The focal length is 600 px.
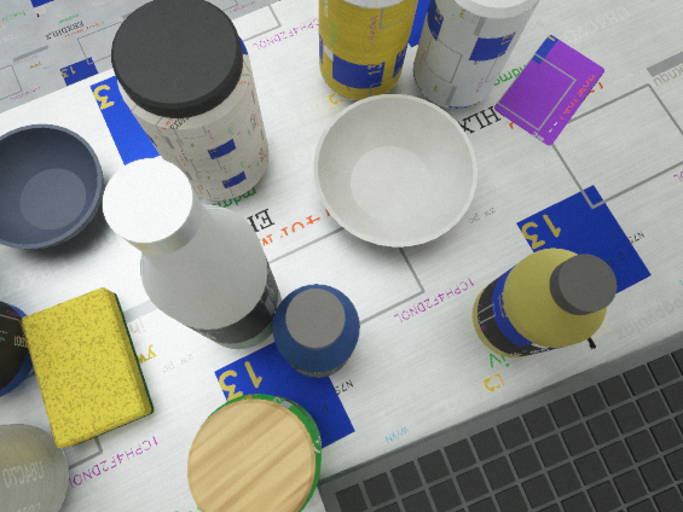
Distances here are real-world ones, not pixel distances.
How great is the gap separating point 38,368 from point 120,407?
0.197 feet

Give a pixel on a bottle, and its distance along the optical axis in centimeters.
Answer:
(544, 303), 32.2 centimeters

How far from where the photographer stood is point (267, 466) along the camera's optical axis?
0.969 ft

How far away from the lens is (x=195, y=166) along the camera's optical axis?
0.373m

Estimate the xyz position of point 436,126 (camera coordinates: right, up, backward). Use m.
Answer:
(0.070, 0.096, -0.437)

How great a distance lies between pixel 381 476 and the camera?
385mm

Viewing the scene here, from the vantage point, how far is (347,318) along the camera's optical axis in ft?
1.065

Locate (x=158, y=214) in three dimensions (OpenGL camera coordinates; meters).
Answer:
(-0.061, 0.014, -0.200)

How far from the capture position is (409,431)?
0.408m

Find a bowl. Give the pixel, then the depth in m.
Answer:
(395, 170), 0.449 m

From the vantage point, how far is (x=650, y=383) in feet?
1.324

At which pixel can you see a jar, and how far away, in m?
(254, 464), 0.296 m

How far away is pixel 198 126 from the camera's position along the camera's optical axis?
323 mm

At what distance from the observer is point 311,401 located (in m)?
0.411
